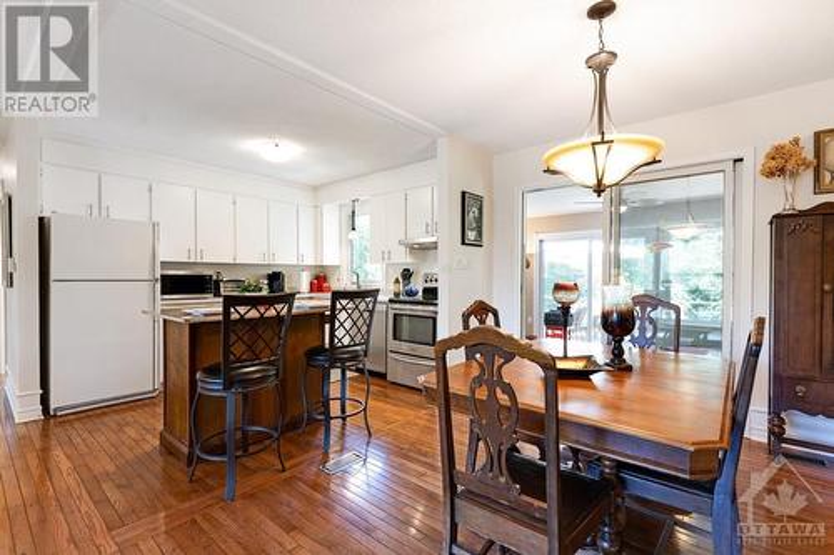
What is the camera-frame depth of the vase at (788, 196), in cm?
278.7
